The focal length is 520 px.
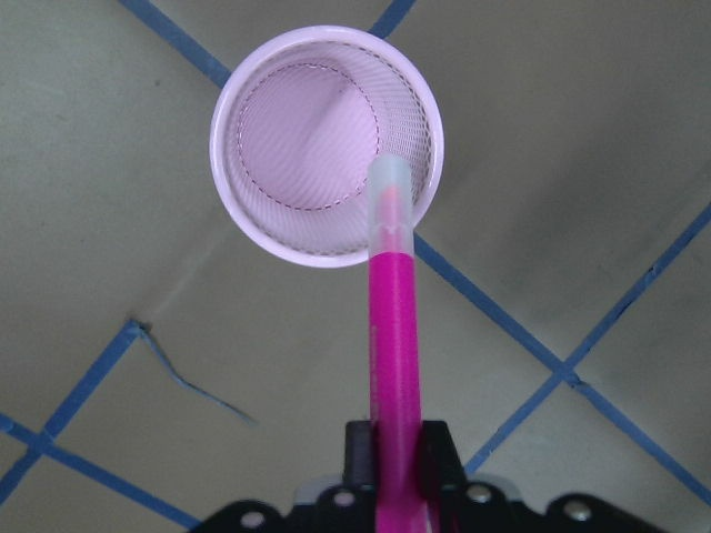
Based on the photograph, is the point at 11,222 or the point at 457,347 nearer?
the point at 11,222

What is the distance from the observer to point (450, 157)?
308mm

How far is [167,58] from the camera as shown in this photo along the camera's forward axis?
0.266 m

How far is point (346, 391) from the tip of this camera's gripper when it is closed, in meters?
0.185

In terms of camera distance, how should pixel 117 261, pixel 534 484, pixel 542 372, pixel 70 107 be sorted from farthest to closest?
pixel 534 484, pixel 542 372, pixel 117 261, pixel 70 107

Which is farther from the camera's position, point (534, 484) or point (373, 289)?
point (534, 484)

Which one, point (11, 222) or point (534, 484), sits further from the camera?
point (534, 484)

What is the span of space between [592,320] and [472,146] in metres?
0.154

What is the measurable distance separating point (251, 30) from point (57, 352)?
0.700 ft

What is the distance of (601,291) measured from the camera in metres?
0.355

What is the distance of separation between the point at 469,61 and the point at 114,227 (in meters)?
0.220

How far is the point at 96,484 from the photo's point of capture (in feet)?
1.080

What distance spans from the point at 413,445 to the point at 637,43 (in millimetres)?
288

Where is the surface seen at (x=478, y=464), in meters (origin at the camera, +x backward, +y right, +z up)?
(-0.379, 0.088, -0.145)

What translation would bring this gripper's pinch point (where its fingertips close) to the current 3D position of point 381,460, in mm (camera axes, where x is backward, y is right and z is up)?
(13, -5, 2)

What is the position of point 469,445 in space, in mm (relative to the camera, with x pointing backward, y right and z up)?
(-372, 80, -129)

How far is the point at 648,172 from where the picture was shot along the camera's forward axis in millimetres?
335

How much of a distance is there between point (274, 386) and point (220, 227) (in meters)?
0.109

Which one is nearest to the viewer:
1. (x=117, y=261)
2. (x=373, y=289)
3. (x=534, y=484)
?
(x=373, y=289)

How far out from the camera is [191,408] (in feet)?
1.069

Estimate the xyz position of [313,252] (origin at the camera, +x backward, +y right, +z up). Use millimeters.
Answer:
(-215, -18, 6)

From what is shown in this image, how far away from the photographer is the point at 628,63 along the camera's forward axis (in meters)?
0.311

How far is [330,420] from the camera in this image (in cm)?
34.6

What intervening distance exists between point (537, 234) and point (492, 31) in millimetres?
126

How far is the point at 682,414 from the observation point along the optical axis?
0.400 m

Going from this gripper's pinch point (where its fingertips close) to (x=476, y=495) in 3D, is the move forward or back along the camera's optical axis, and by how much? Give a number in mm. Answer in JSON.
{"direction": "back", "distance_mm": 49}

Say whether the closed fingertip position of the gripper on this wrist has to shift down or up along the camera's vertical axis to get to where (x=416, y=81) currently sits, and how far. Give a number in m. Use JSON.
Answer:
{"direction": "up", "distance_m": 0.129}
